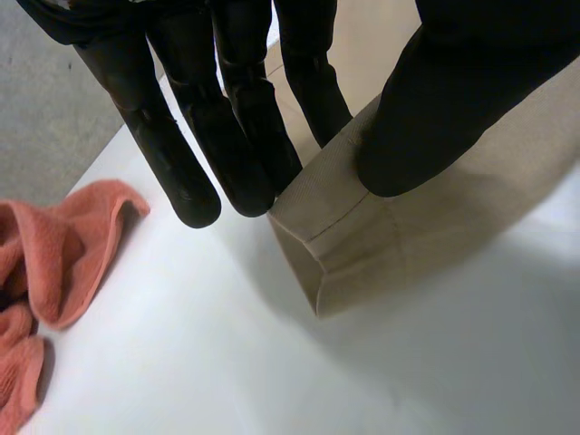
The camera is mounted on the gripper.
**Am I right that the surface at 514,265 is closer to the camera than the surface at 63,221, or not? Write 1 for yes and 0 for no.**
1

**Am I right that the surface at 227,234 is closer to the camera than the surface at 175,230, or not? Write 1 for yes and 0 for no.**
1

**Am I right that the surface at 225,286 is closer to the camera than the surface at 484,249, or not? Write 1 for yes and 0 for no.**
0

**From the surface at 484,249, how far is the surface at 225,286 in centimetres?**
I'd say 12.7 cm.

**I'd like the distance from the camera to the surface at 44,406. Measure in centimetres.**
The depth is 24.5 cm.

**how far apart the surface at 514,265 and the surface at 227,234
Measure in centimetres.**
About 15.0 cm, straight-line.

**Could you tell me how far apart the surface at 63,221 and the surface at 44,406 really are in centimetres?**
Looks like 15.2 cm.

